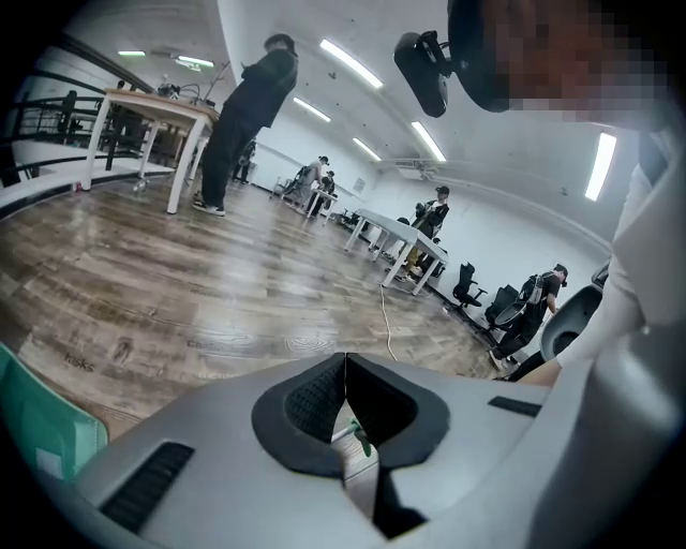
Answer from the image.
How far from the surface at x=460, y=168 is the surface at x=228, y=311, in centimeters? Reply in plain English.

A straight line from the surface at x=228, y=311 to the surface at x=460, y=168 would be 542.3 centimeters long.

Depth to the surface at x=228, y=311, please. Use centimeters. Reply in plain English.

The distance from the camera to the surface at x=228, y=311 is 52.2 centimeters.

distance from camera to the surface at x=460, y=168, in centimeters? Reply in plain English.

The surface at x=460, y=168 has a depth from the camera of 336.7 centimeters.

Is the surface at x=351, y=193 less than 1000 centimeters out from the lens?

Yes.

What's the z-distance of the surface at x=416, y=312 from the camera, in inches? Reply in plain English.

Relative to the camera, the surface at x=416, y=312 sits at a depth of 65.6 inches.

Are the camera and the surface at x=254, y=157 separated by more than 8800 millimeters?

No.

